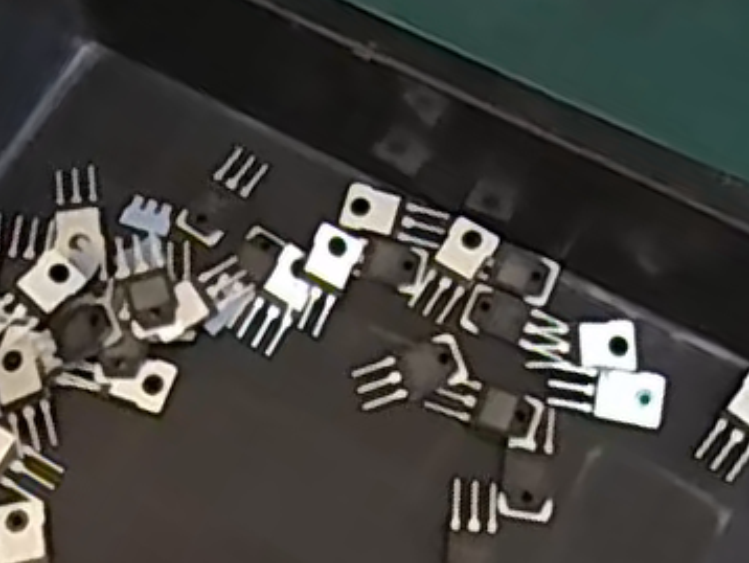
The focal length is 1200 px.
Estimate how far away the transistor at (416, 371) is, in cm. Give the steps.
Edge pixels: (351, 372), (481, 383)
Physical size ≈ 4.1 cm
Size in the image = √((481 − 351)² + (383 − 372)²) = 130 px
Depth = focal length × physical size ÷ size in the image = 1200 × 4.1 ÷ 130 = 37.8 cm
